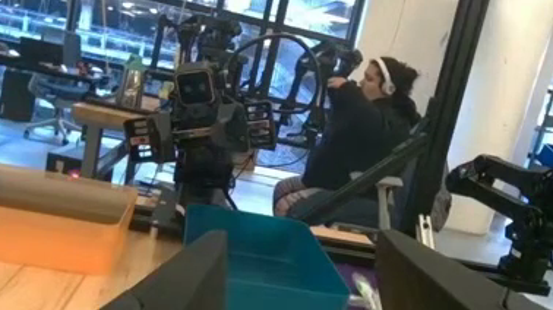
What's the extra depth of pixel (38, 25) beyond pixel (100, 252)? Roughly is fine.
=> Approx. 12 feet
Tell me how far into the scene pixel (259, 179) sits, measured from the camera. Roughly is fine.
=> Approx. 13 feet
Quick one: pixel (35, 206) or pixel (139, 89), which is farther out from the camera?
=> Pixel (139, 89)
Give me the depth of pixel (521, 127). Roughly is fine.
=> Approx. 15 feet
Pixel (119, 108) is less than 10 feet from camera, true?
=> Yes
